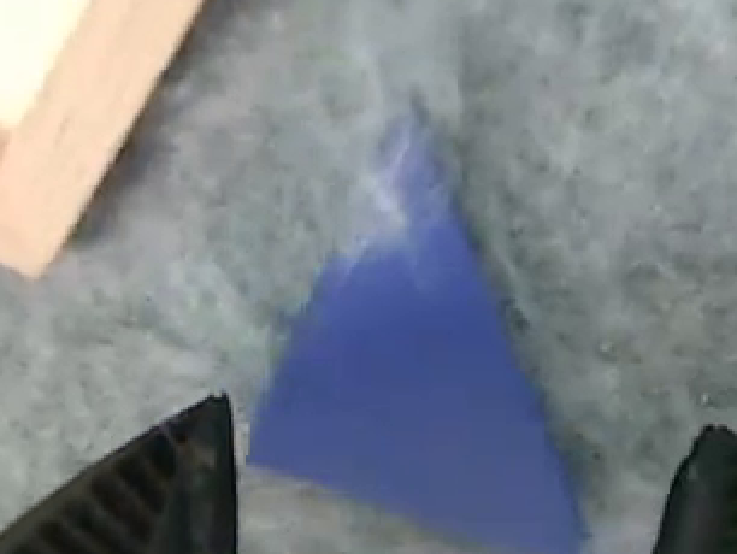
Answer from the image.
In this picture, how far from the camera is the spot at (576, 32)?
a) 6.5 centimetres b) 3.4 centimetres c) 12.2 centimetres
c) 12.2 centimetres

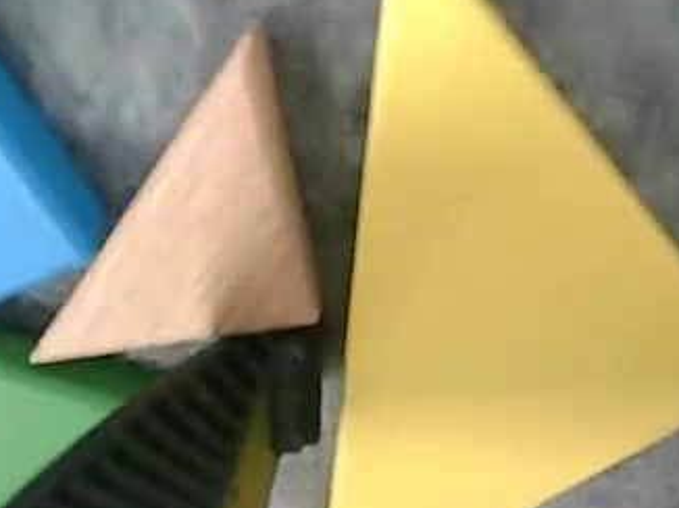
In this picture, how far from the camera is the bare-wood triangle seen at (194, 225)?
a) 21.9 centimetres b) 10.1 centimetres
b) 10.1 centimetres

